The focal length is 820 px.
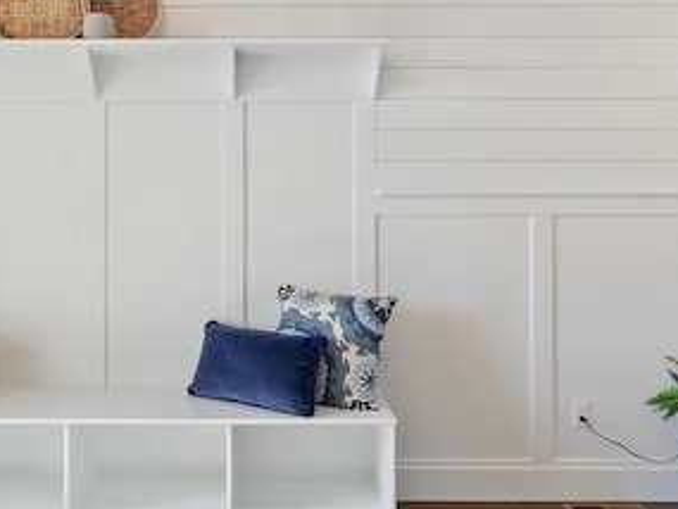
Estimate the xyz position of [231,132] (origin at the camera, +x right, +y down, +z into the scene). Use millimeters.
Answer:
(-418, -476, 3137)

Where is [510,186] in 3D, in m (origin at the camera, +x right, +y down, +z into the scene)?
(0.66, -0.27, 3.28)

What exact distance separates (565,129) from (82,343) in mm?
2051

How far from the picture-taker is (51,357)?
3.15 meters

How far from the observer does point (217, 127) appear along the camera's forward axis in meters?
3.14

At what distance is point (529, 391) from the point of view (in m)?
3.33

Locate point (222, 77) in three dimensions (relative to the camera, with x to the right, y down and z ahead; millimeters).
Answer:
(-447, -678, 3071)

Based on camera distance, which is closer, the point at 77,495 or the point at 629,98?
the point at 77,495

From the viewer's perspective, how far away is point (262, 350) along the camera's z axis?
2.86 m

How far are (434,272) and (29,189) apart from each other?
1.61m

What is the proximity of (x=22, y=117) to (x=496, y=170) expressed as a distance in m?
1.86

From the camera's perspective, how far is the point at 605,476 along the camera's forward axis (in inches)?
133

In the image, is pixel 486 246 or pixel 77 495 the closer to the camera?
pixel 77 495

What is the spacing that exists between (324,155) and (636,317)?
4.47ft

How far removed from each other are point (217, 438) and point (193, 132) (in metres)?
1.18

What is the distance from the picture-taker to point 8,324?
3124 mm

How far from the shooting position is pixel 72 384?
3.15 meters

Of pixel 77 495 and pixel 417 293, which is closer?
pixel 77 495

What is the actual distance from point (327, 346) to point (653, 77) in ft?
5.44

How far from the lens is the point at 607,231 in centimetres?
333

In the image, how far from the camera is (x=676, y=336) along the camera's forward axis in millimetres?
3386
